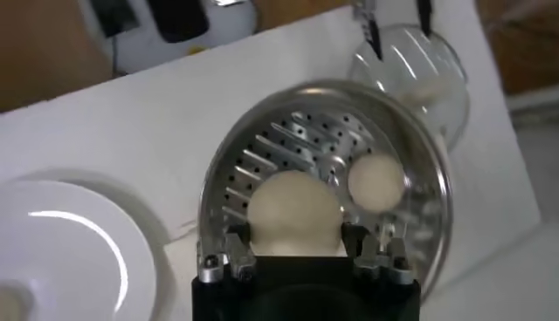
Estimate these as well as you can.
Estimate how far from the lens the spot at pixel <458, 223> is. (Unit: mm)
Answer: 601 mm from the camera.
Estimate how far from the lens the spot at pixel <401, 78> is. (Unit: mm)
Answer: 577 mm from the camera.
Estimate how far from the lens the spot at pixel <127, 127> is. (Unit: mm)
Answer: 456 mm from the camera.
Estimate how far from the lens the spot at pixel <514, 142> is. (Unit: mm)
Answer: 643 mm from the camera.
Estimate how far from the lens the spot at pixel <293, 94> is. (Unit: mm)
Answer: 332 mm from the camera.
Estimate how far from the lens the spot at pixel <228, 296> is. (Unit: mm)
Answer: 133 mm from the camera.
